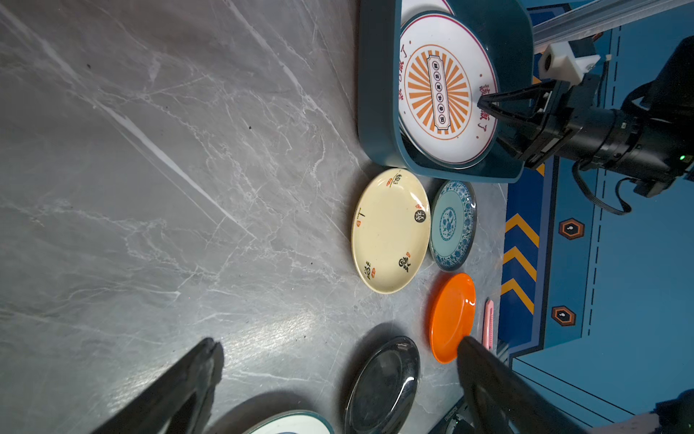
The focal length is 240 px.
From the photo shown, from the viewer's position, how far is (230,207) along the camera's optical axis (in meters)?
0.207

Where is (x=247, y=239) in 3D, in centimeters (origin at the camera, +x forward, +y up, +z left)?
(21.8, -2.2, 8.2)

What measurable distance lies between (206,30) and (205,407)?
0.225m

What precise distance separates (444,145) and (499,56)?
0.256 metres

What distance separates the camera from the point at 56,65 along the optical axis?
143 mm

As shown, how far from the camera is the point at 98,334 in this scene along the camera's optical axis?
0.535 ft

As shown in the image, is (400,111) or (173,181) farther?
(400,111)

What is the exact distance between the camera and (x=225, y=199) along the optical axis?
0.671 ft

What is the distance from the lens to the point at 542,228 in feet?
1.975

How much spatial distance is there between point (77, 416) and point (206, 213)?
0.480 feet

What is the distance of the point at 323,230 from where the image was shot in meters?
0.268

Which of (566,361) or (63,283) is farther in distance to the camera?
(566,361)

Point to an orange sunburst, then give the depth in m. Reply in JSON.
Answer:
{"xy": [436, 89], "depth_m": 0.321}

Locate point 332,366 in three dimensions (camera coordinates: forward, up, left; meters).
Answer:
(0.293, -0.173, 0.007)

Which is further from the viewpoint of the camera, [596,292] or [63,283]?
[596,292]

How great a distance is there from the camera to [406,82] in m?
0.296

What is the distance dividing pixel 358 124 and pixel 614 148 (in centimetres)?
28.1

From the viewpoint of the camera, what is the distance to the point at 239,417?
0.748ft
